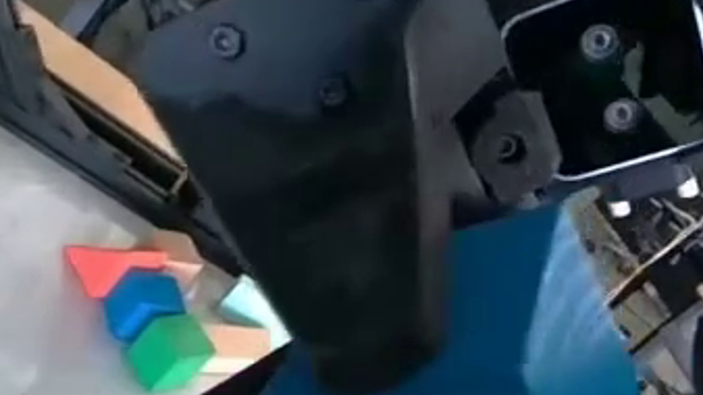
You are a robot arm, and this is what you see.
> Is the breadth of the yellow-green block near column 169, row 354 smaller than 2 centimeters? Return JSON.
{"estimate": false}
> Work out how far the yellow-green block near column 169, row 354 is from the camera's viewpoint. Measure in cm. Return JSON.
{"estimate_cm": 36.2}
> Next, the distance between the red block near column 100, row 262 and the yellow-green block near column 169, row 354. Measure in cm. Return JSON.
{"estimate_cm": 8.0}
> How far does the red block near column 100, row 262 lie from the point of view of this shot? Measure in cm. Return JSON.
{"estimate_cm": 39.6}
